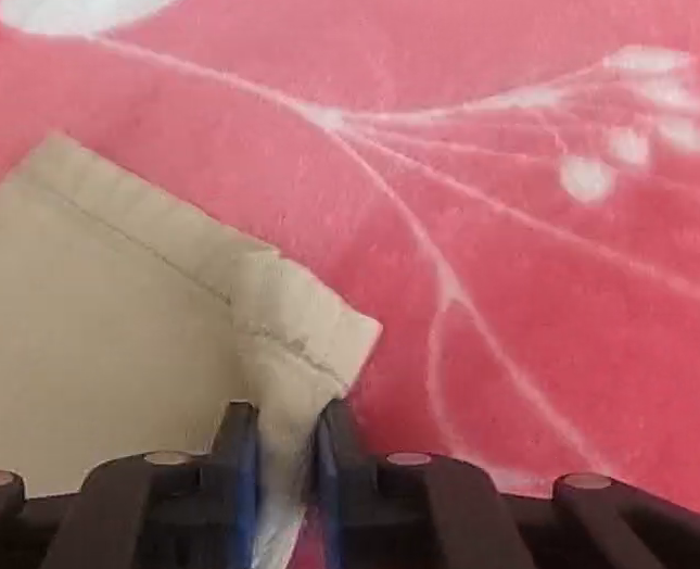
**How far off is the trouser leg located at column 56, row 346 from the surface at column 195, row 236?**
Straight line: 4.4 cm.

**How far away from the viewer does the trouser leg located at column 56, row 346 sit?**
Somewhere near 18.0 cm.

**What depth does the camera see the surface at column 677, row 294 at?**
Around 15.6 cm.

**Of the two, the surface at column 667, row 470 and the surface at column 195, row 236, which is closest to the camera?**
The surface at column 667, row 470, by the look of it.

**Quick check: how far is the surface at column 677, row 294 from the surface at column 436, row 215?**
It's about 6.0 cm.

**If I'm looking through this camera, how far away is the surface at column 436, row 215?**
Maybe 18.8 cm.

